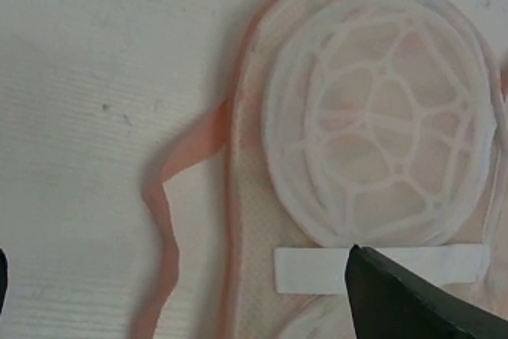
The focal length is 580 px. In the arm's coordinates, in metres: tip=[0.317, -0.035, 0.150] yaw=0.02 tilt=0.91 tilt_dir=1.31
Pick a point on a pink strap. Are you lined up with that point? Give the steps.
Pink strap: at (153, 195)
Going straight down, the gripper lands at: (98, 212)
Error right in the picture ≈ 0.028 m
Error up in the picture ≈ 0.008 m
Picture right, in the arm's axes = (cos(yaw), sin(yaw)) = (cos(0.02), sin(0.02)) = (1.000, 0.020)
Picture up, in the arm's axes = (-sin(yaw), cos(yaw)) = (-0.020, 1.000)
Move = error right × picture right + error up × picture up = 0.028 × (1.000, 0.020) + 0.008 × (-0.020, 1.000) = (0.028, 0.009) m
Goal = tip + move = (0.317, -0.035) + (0.028, 0.009) = (0.345, -0.026) m
Length of the move = √(0.028² + 0.009²) = 0.029 m
Lined up (within 0.02 m)? 0.029 ≥ 0.02, so no
